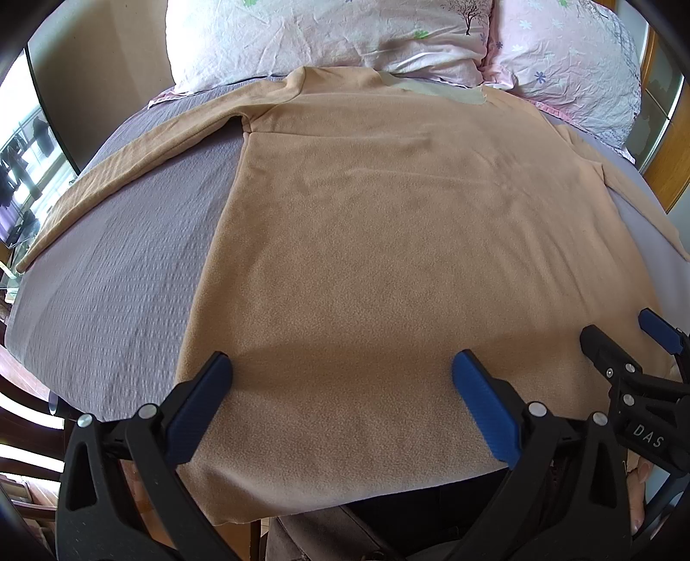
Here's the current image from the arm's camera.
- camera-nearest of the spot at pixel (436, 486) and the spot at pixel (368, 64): the spot at pixel (436, 486)
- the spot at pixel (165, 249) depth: 5.7 in
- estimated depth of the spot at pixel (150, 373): 4.2 in
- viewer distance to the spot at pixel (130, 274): 5.3 in
